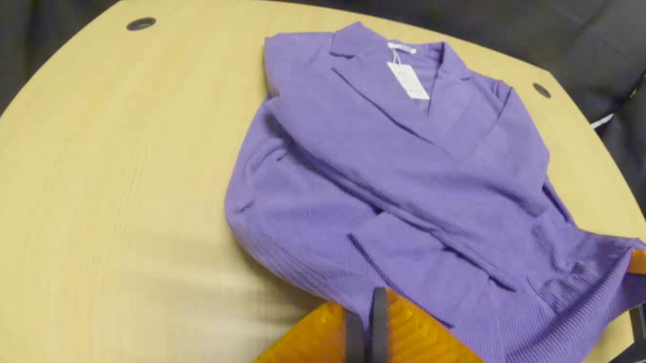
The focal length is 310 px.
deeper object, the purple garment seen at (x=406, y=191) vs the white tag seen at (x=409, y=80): the white tag
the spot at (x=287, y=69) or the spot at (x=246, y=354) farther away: the spot at (x=287, y=69)
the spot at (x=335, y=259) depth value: 267 mm
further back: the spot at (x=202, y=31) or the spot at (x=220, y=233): the spot at (x=202, y=31)
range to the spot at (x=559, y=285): 262 mm
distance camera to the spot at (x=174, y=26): 482 mm
